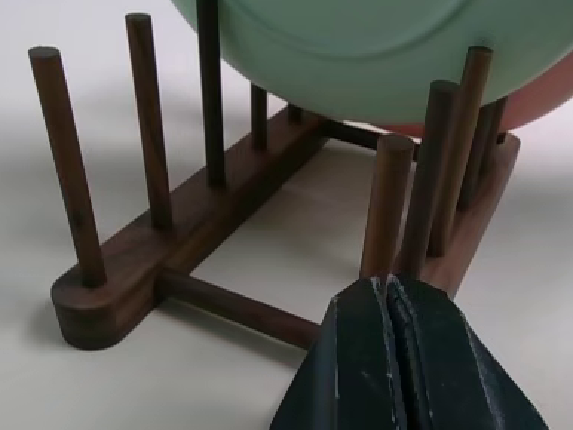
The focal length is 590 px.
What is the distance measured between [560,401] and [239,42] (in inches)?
6.74

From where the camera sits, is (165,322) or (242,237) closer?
(165,322)

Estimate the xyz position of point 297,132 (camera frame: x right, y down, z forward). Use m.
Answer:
(0.006, -0.041, 0.296)

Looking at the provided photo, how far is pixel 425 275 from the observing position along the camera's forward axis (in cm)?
20.2

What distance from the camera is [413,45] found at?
189 millimetres

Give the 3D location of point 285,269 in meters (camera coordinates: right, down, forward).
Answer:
(0.000, 0.022, 0.230)

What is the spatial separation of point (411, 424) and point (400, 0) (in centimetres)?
15.4

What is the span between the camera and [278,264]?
233mm

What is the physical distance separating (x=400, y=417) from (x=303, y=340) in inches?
4.84

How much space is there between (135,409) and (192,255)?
0.07 m

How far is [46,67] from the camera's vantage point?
0.16 meters

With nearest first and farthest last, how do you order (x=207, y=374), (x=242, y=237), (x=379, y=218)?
(x=379, y=218) → (x=207, y=374) → (x=242, y=237)

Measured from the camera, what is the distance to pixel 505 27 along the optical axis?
0.569ft

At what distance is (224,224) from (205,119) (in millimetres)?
43

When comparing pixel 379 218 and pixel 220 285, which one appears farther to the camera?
pixel 220 285

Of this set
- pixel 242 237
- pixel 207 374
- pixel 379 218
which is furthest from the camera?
pixel 242 237

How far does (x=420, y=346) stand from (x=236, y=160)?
0.20m

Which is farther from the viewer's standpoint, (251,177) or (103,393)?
(251,177)

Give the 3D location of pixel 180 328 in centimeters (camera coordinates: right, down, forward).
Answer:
(-3.6, 3.9, 20.0)

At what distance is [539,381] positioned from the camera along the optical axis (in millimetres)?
185

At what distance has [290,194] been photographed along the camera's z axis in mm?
277

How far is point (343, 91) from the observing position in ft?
0.70

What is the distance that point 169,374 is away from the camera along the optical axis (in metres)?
0.18
